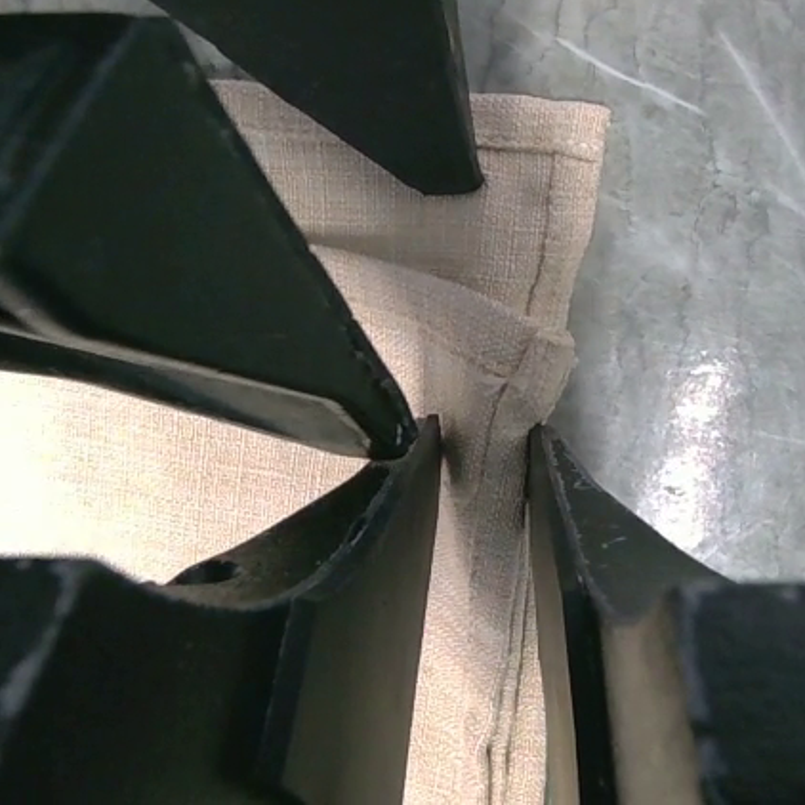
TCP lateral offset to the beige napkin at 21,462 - Left 10 cm
